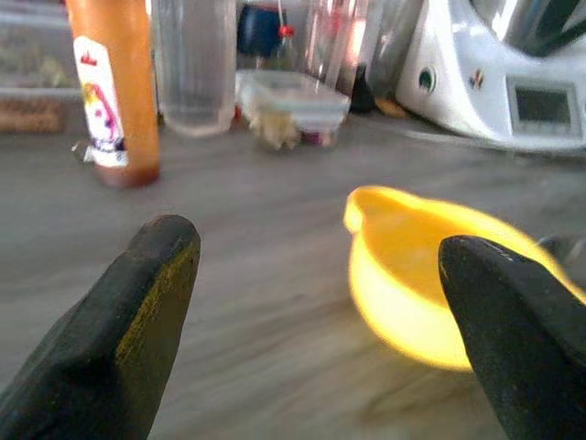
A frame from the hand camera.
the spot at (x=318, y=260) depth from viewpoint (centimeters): 26.1
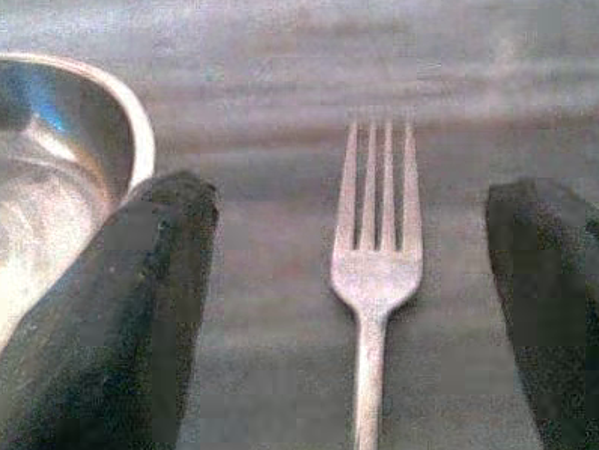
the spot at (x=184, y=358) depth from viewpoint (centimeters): 8.3
